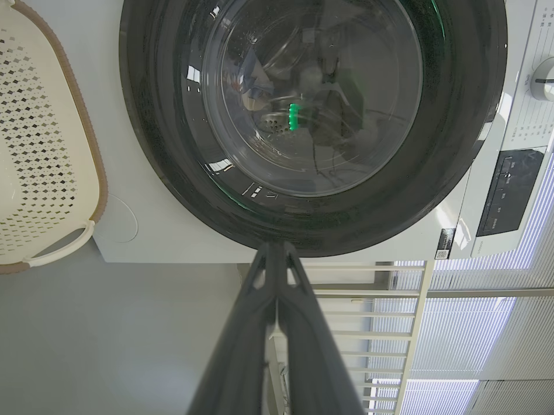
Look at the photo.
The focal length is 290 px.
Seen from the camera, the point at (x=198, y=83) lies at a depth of 361 millimetres.
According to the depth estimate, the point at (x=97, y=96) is 393 millimetres from the camera.
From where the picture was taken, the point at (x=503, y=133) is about 346 millimetres away.
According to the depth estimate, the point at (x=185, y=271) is 926 millimetres from the camera.
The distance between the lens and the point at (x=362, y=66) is 360 millimetres.
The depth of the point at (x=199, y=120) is 372 millimetres.
